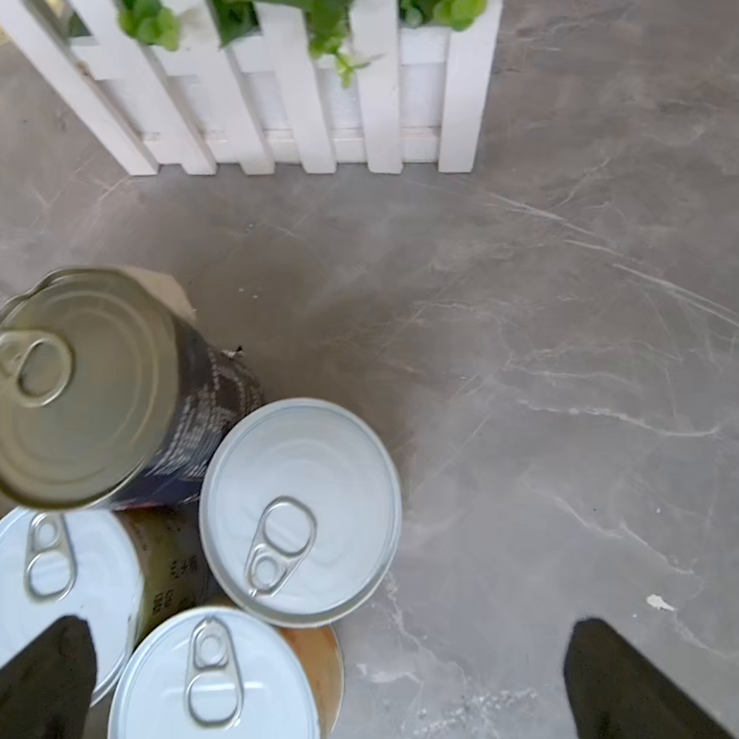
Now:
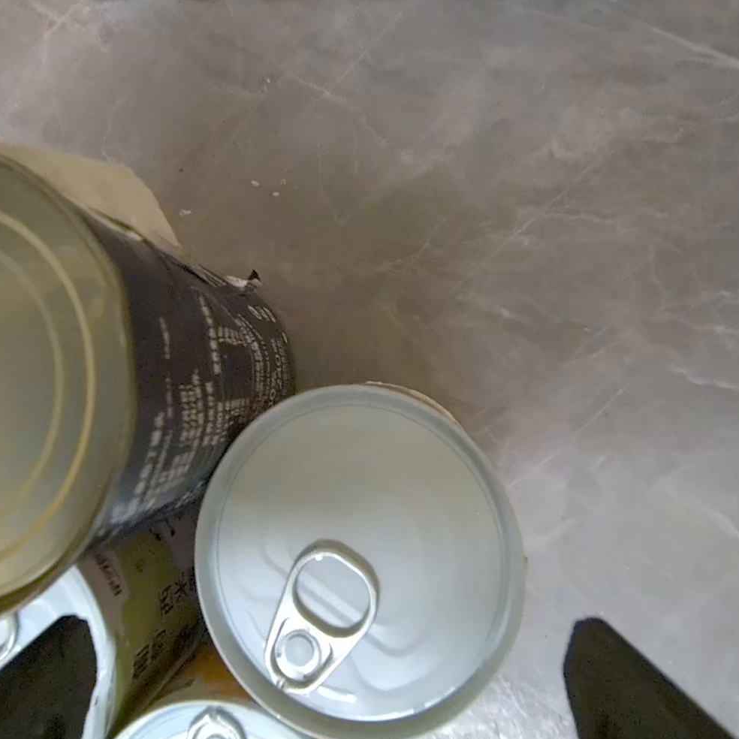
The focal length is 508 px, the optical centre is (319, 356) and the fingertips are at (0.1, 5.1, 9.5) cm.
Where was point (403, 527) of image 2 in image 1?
[331, 485]
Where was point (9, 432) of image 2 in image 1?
[108, 408]
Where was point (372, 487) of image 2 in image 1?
[313, 460]
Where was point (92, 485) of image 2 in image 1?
[150, 436]
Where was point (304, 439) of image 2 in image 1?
[272, 431]
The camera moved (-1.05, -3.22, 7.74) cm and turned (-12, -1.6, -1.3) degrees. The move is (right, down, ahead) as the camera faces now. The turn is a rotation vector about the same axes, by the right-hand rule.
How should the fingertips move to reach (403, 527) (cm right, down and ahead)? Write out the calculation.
Match in image 1: (331, 485)
Lens distortion: small
With the camera's turn undone = (331, 485) rotated by (12, 1.6, 1.3) degrees = (343, 376)
Disparity in y = 376 - 527 = -151 px
Pixels from centre = 376 - 356 = 20 px
Depth = (focal length * move down - pixels from centre * move ahead) / disparity = (508 * (-3.22) - 20 * 7.74) / (-151) = (-1635.76 - 154.8) / (-151) = -1790.56 / (-151) = 11.9 cm
Right of the camera ≈ 1.9 cm
Down from the camera ≈ 3.7 cm
From the fingertips = (right, down, depth) - fingertips = (1.9, 3.7, 11.9) - (0.1, 5.1, 9.5) = (1.8, -1.4, 2.4) cm
Between the fingers? no
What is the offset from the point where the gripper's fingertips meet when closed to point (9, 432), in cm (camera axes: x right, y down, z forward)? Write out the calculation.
Match in image 1: (108, 408)
Lens distortion: small
With the camera's turn undone = (108, 408) rotated by (12, 1.6, 1.3) degrees = (124, 297)
Disparity in y = 297 - 432 = -135 px
Pixels from centre = 297 - 356 = -59 px
Depth = (focal length * move down - pixels from centre * move ahead) / disparity = (508 * (-3.22) - (-59) * 7.74) / (-135) = (-1635.76 - (-456.66)) / (-135) = -1179.1 / (-135) = 8.7 cm
Right of the camera = (x - centre x) * depth / focal length = (9 - 319) * 8.7 / 508 = -5.3 cm
Down from the camera = (y - centre y) * depth / focal length = (432 - 356) * 8.7 / 508 = 1.3 cm
From the fingertips = (right, down, depth) - fingertips = (-5.3, 1.3, 8.7) - (0.1, 5.1, 9.5) = (-5.4, -3.8, -0.8) cm
Between the fingers? no
